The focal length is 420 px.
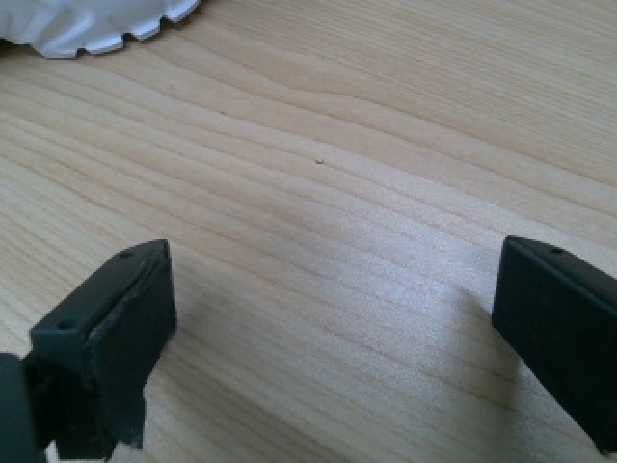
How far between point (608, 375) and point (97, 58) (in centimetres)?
17.2

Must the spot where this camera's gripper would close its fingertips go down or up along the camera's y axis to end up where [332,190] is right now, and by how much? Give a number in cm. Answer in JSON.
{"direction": "up", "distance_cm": 1.9}

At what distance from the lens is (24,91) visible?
143mm

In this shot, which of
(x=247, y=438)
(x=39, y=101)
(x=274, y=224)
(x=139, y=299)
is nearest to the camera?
(x=139, y=299)

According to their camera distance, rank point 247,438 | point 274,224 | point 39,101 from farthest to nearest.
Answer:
point 39,101 → point 274,224 → point 247,438

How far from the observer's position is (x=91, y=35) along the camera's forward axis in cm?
14.5

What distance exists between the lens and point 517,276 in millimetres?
82

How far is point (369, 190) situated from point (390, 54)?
61 millimetres

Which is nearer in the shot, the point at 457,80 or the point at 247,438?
the point at 247,438

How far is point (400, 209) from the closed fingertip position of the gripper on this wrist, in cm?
2.4

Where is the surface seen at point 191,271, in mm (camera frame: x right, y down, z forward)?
(-31, 10, 110)

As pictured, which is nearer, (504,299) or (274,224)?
(504,299)

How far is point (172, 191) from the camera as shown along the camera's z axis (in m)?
0.12

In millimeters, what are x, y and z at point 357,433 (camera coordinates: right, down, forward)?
(11, 44, 92)

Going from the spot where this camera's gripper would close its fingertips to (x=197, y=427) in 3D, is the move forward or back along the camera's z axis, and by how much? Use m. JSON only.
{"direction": "back", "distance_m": 0.021}

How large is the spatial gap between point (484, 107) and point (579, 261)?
0.08 m

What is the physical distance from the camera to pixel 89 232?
0.380ft

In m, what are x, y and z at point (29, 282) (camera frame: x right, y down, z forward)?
(-0.073, 0.013, 0.108)

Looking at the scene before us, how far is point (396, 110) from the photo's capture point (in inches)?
5.45

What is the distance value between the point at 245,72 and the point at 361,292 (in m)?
0.09

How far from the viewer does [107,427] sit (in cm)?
5.8

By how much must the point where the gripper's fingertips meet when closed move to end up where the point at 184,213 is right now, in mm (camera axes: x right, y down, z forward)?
(-42, -12, 6)

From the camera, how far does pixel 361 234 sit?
0.12m

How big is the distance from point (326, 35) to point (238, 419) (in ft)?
0.44

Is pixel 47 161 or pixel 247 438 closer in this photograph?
pixel 247 438

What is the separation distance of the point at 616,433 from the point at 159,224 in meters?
0.11

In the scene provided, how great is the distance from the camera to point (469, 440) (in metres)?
0.09
